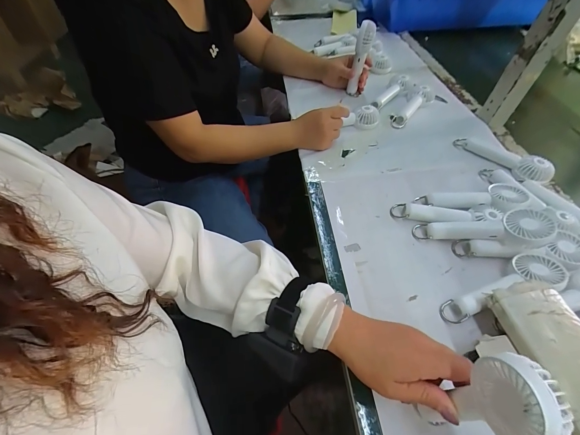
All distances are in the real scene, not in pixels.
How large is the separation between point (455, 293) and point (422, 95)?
1.574 ft

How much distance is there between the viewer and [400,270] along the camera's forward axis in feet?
1.31

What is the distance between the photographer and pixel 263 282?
12.01 inches

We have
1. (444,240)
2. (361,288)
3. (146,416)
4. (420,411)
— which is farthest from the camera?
(444,240)

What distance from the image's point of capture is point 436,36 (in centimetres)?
90.3

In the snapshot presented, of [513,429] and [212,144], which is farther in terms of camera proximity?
[212,144]

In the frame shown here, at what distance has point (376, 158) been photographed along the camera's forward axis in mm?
544

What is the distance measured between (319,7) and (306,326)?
1.22 metres

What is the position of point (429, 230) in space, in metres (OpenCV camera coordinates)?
(0.209, 0.020, 0.422)

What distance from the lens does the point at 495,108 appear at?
0.58 m

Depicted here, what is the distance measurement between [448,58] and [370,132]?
1.628ft

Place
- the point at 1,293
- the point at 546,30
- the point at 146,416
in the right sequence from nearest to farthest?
1. the point at 1,293
2. the point at 146,416
3. the point at 546,30

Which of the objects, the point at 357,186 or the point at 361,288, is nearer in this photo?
the point at 361,288

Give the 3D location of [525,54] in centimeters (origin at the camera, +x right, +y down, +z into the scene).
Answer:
(42.4, -29.4, 50.9)

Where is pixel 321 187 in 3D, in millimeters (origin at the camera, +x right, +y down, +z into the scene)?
(55, -54, 498)

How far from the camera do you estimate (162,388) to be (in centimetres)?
20.1

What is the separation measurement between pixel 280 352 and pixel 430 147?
482 mm

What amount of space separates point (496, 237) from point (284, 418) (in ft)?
2.55

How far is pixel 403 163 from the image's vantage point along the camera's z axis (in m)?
0.53

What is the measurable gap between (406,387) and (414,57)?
34.30 inches

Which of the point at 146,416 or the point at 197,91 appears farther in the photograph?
the point at 197,91

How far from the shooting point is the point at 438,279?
38.9cm

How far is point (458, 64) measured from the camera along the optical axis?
2.722 feet
